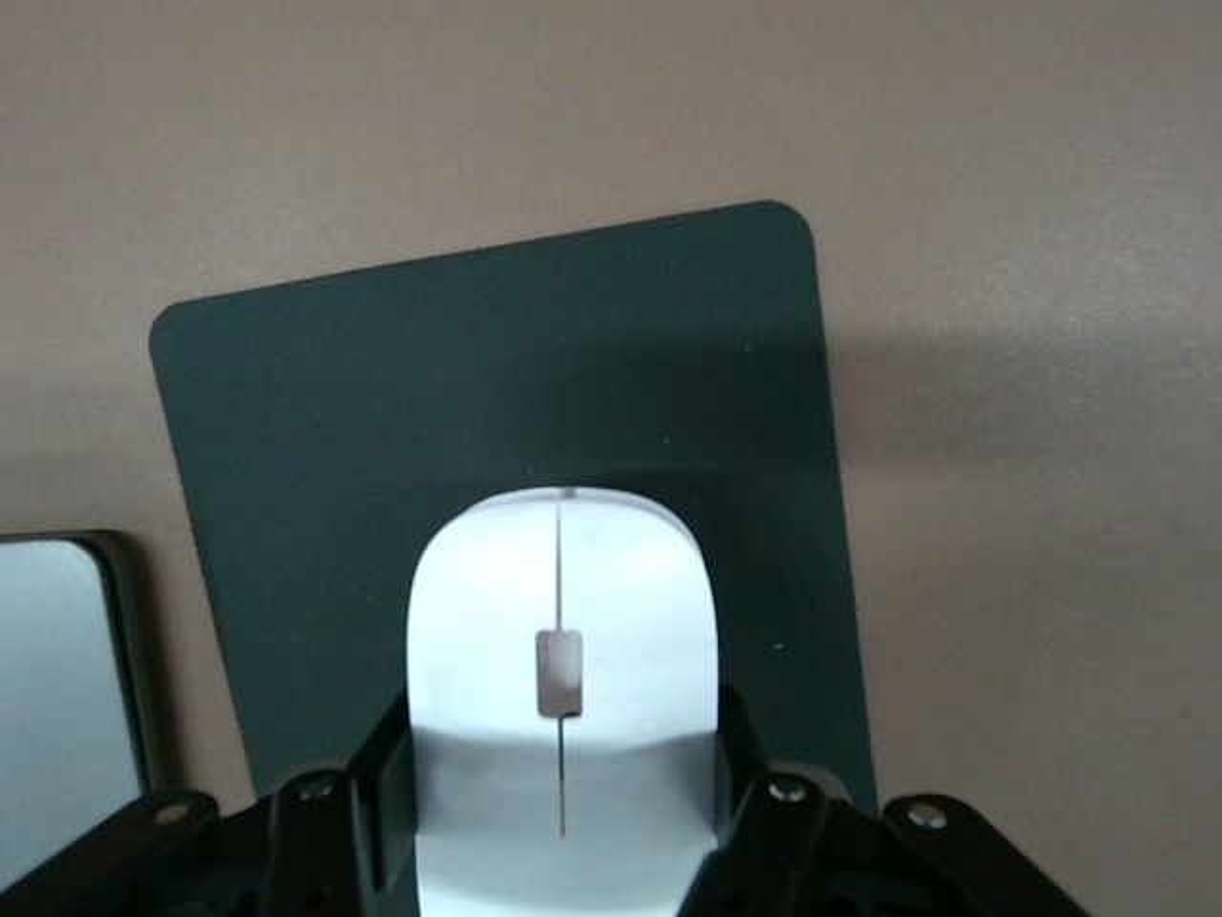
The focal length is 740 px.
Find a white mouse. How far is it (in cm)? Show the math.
Location: (562, 625)
Edge pixels: (409, 702), (716, 702)
Span in the image = 716 − 409 = 307 px
True span ≈ 5.5 cm
Depth = focal length × true span / span in the image = 740 × 5.5 / 307 = 13.3 cm
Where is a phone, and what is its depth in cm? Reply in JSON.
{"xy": [79, 736], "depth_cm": 18.5}
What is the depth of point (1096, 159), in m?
0.17
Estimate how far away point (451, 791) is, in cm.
13.3
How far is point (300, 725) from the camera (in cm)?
19.3
